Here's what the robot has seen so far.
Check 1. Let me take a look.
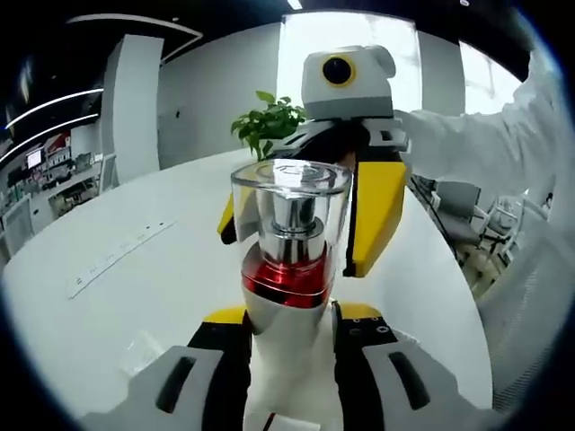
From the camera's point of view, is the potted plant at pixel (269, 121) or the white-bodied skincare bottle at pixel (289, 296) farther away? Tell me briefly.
The potted plant is the more distant one.
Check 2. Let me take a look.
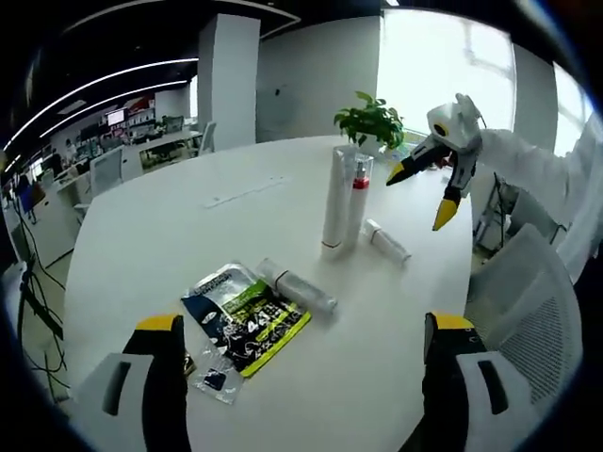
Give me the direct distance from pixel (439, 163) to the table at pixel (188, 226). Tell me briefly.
They're about 20.2 in apart.
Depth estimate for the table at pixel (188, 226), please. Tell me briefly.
Depth: 15.5 in.
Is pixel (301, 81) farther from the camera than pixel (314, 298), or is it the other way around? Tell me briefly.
The more distant is pixel (301, 81).
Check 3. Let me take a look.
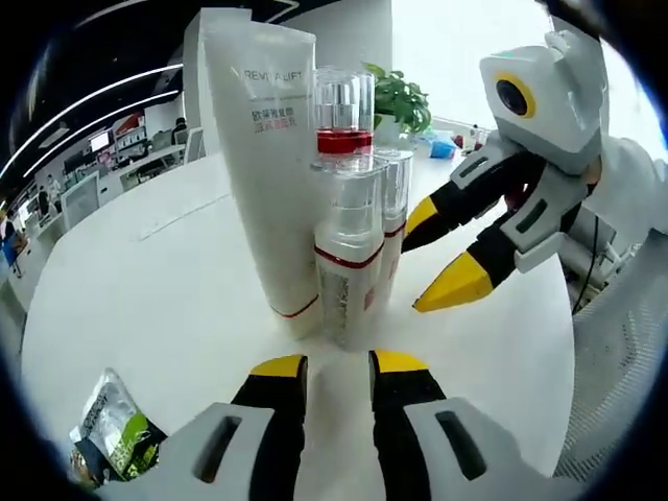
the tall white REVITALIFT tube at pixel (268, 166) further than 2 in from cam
Yes
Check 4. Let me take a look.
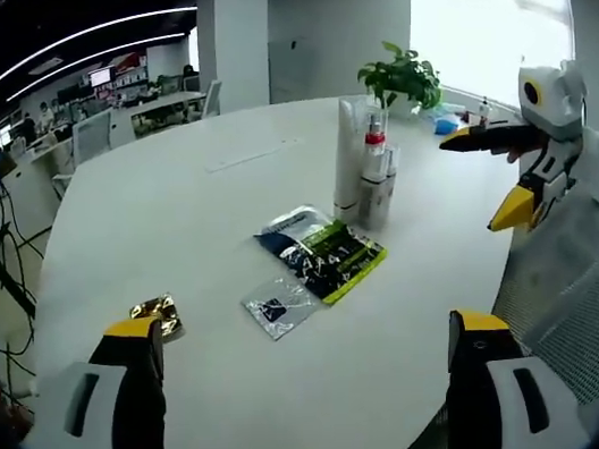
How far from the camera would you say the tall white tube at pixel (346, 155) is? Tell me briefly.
Roughly 11.4 in from the viewpoint.
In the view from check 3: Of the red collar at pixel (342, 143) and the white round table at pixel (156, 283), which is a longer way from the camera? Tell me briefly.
The white round table is more distant.
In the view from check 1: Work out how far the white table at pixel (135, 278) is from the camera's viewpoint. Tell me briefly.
It's 7.8 in away.
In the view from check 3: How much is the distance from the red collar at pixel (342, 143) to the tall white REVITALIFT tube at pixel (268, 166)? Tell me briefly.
The distance is about 1.9 in.
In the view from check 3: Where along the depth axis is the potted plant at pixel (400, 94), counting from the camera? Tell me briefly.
That's 26.0 in.
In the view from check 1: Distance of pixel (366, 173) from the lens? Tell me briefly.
Looks like 3.2 in.
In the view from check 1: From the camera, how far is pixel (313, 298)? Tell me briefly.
2.7 in, roughly.
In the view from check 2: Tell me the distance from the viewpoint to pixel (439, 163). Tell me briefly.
Around 10.5 in.
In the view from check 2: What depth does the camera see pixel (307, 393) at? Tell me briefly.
Its depth is about 6.2 in.
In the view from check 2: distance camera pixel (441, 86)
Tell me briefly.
57.9 in.
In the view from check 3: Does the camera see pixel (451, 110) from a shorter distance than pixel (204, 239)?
No
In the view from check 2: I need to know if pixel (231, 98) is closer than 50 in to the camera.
No
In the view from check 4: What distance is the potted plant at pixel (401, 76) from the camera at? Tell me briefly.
I'd say 31.6 in.
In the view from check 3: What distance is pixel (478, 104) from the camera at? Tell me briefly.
58.3 in.
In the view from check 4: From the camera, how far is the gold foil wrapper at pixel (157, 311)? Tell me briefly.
It's about 9.3 in away.
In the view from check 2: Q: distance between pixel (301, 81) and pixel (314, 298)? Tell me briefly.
Close to 131.7 in.
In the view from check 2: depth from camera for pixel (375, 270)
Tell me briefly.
I'd say 12.4 in.
